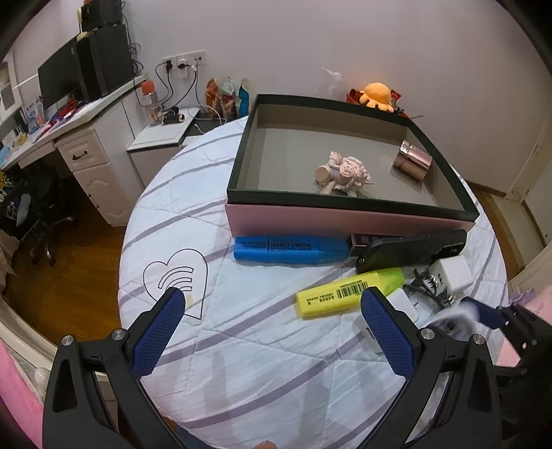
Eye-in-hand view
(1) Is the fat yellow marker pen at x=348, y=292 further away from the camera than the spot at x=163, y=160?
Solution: No.
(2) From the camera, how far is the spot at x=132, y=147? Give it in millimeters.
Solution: 828
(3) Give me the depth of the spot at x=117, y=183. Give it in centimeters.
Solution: 81.0
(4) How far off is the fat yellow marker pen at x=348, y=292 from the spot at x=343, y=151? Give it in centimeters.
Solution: 22.2
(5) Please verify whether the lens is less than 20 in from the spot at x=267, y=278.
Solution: Yes.
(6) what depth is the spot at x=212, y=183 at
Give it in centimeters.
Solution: 24.7
